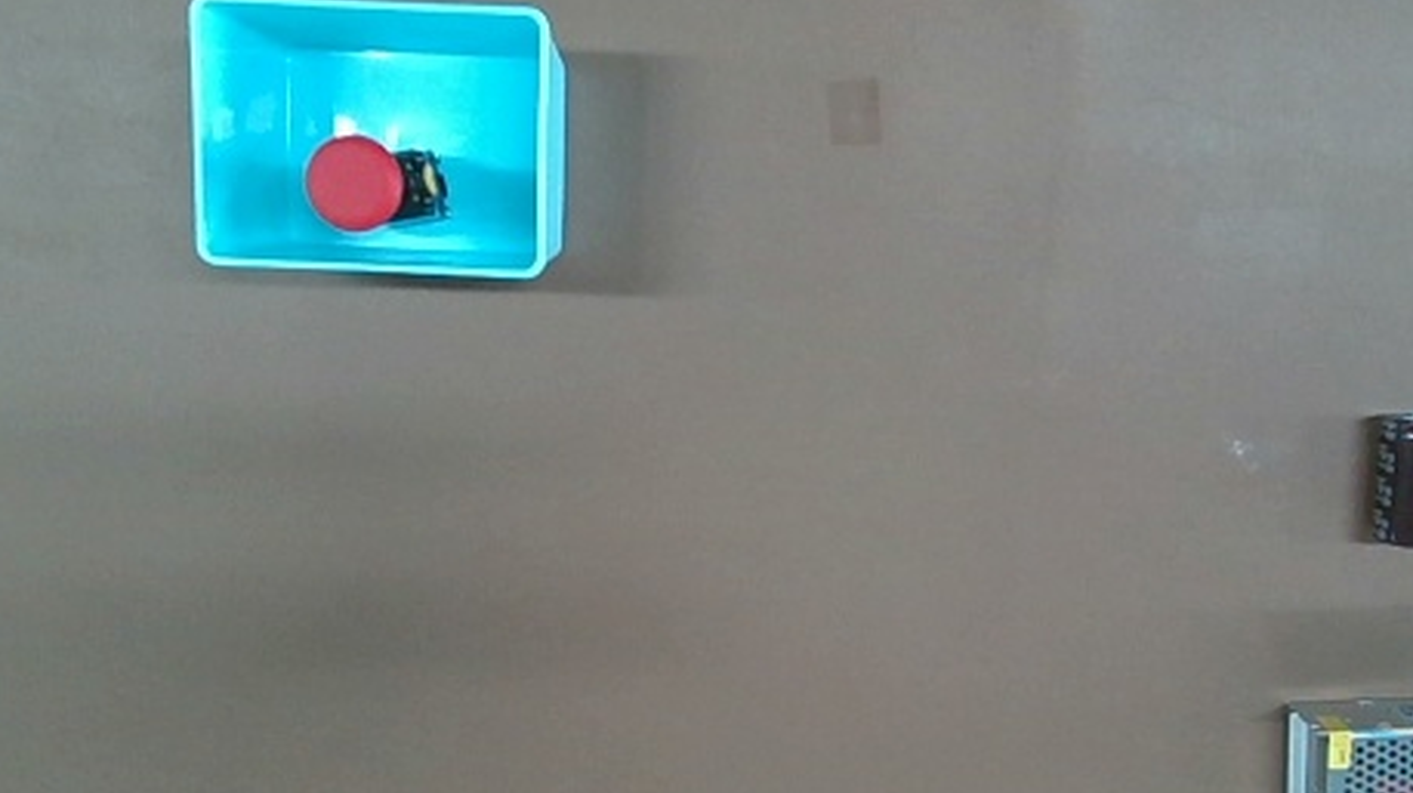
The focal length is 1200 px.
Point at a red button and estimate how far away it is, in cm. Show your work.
Location: (356, 183)
Edges: (306, 183), (402, 183)
Apparent size = 402 - 306 = 96 px
Physical size ~ 3.8 cm
Distance from the camera = focal length * physical size / apparent size = 1200 * 3.8 / 96 = 47.5 cm
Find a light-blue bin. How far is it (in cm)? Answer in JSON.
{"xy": [458, 81], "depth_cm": 55.1}
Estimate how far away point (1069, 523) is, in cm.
58.7
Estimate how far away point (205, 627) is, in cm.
58.8
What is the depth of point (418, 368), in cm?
57.0
